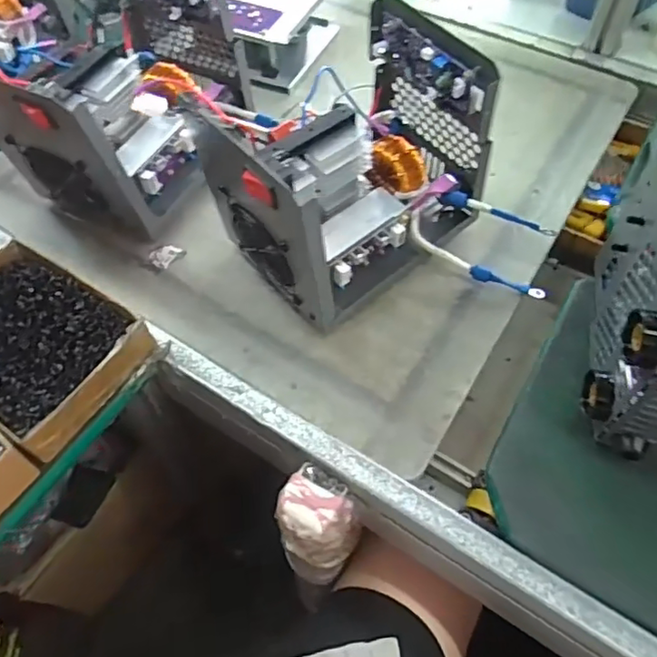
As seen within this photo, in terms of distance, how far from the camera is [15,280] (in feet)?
1.77

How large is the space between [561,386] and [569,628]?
180mm

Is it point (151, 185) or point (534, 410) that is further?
point (151, 185)

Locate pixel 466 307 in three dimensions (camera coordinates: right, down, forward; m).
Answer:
(0.130, -0.021, 0.548)

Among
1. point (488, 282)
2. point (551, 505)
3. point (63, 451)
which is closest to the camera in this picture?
point (551, 505)

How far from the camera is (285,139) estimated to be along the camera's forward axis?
0.49 metres

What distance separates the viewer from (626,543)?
0.43 metres

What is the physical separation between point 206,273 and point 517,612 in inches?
15.56

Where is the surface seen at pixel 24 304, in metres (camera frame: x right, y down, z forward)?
(-0.272, -0.023, 0.530)

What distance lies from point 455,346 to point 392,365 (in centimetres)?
6.0

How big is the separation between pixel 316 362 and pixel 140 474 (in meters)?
0.46

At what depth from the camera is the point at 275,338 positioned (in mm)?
540

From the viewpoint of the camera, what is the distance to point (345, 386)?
51.3cm

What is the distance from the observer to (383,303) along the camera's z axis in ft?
1.81

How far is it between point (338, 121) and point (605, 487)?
36.6cm

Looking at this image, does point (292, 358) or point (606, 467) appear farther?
point (292, 358)

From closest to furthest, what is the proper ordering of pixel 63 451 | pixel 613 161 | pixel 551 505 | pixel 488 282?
1. pixel 551 505
2. pixel 63 451
3. pixel 488 282
4. pixel 613 161

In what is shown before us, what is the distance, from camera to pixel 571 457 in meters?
0.46

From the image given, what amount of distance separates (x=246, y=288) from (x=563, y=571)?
0.35 meters

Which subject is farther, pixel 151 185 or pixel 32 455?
pixel 151 185

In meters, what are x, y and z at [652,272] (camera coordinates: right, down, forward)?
(0.222, -0.039, 0.396)

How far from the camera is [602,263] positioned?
53.7 cm

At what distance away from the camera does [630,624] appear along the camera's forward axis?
41.2cm
